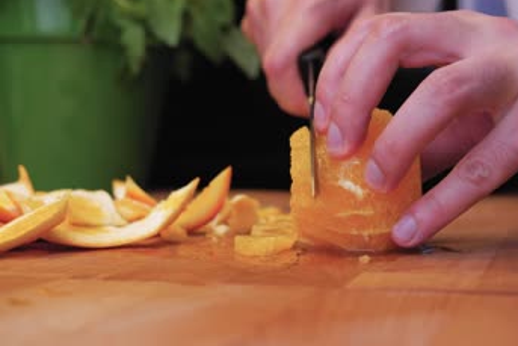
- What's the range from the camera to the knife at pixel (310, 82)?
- The estimated depth of the knife at pixel (310, 82) from the camera is 0.838 m.
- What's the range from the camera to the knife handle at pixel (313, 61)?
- The estimated depth of the knife handle at pixel (313, 61) from the camera is 0.864 m.
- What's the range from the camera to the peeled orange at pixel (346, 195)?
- The estimated depth of the peeled orange at pixel (346, 195) from the camera is 0.741 m.
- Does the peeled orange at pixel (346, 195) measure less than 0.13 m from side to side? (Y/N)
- Y
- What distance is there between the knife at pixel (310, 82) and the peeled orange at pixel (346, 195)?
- The peeled orange at pixel (346, 195) lies at a distance from the knife at pixel (310, 82) of about 0.117 m.
